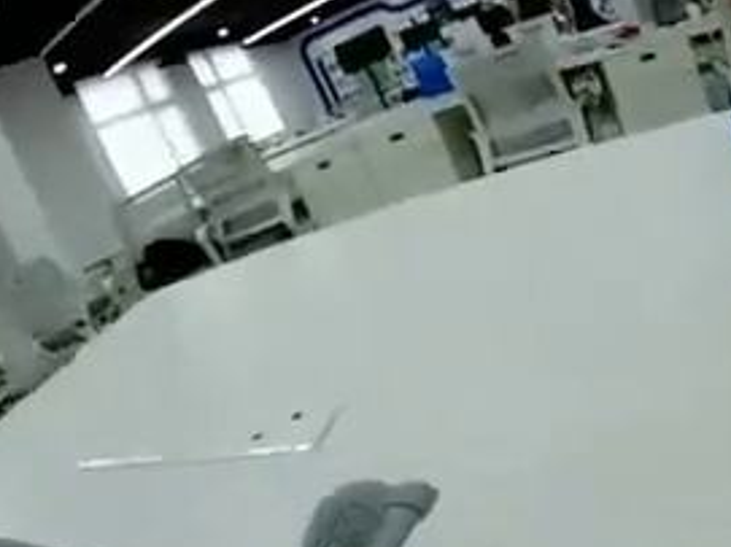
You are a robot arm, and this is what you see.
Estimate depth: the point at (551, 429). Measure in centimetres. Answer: 29.1 cm
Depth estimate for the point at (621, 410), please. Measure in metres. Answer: 0.279 m
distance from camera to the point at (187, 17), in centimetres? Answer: 531.2 cm
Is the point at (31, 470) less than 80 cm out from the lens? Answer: yes
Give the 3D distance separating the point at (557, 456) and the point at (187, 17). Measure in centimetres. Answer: 605.9 cm
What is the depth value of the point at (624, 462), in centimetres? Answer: 24.5 cm
